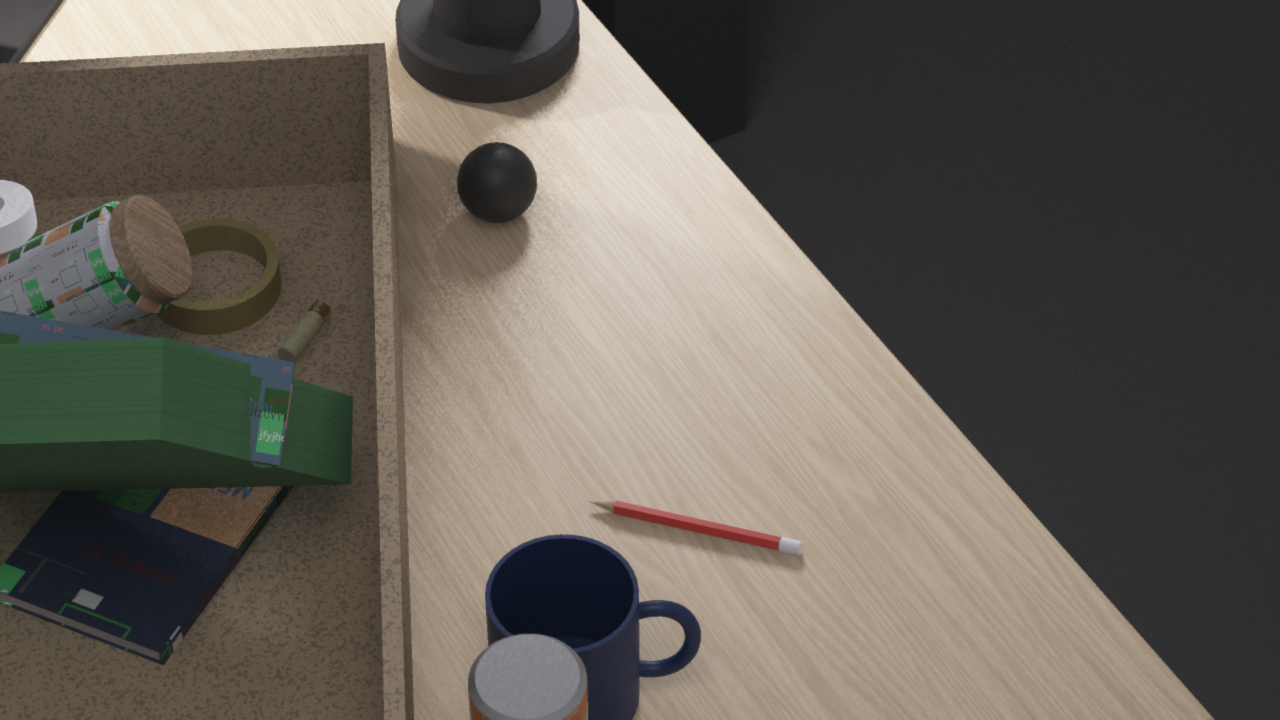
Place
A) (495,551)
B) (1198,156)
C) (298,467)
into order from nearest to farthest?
(298,467), (495,551), (1198,156)

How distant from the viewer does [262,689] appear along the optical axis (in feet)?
5.480

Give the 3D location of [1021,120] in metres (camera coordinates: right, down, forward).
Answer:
(0.448, -0.281, 3.252)

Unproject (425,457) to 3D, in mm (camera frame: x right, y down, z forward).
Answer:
(-140, 64, 1806)

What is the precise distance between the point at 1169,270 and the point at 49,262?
1620 millimetres

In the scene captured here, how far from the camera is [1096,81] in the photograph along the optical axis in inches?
129.95

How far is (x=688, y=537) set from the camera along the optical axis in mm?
1758

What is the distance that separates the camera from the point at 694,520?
175.6 cm

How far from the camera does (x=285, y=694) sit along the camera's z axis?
65.66 inches

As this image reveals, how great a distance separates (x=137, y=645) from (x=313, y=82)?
44.2cm

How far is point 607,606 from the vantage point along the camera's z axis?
65.45 inches

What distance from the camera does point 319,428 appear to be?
166.4cm

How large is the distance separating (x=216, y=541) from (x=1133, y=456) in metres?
1.386

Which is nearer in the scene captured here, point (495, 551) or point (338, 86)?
point (495, 551)

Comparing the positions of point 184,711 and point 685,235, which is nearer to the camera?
point 184,711

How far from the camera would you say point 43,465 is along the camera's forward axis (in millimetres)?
1606

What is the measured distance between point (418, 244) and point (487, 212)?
56mm
